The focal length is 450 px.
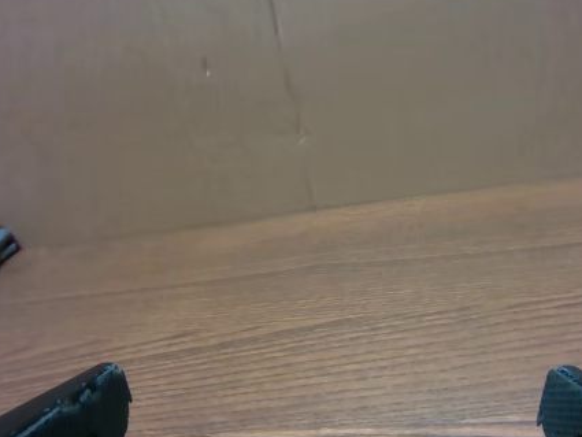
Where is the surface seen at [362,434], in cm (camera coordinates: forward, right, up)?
(29.1, 4.8, -14.5)

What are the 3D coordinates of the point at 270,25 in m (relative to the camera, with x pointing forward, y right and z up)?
(0.547, -0.024, 0.234)

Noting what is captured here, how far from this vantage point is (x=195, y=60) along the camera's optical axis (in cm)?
58.0

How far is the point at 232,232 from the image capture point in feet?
2.114

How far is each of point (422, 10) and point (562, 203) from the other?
28.4 centimetres

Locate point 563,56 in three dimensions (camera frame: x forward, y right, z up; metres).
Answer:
(0.502, 0.326, 0.194)

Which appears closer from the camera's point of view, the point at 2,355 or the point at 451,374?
the point at 451,374

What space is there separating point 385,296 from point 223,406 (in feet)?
0.580

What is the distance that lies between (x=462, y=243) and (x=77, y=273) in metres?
0.508

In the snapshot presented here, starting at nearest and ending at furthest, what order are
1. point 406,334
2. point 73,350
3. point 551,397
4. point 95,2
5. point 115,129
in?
point 551,397, point 406,334, point 73,350, point 95,2, point 115,129

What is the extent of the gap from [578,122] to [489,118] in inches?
4.39

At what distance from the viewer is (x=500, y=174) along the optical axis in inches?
22.60

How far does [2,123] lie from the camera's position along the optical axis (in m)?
0.664

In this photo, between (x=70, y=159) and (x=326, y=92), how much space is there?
384mm

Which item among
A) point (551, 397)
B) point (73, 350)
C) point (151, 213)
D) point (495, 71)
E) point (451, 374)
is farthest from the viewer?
point (151, 213)

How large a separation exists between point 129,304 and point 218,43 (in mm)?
333

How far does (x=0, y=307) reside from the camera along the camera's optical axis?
0.591 meters

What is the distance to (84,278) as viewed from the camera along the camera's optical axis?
0.616m

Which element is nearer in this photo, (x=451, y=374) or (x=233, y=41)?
(x=451, y=374)

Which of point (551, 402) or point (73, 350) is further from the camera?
point (73, 350)

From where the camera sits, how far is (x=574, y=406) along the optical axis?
0.255 ft

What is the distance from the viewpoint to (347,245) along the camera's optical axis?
53.3 centimetres

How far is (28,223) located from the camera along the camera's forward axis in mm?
739
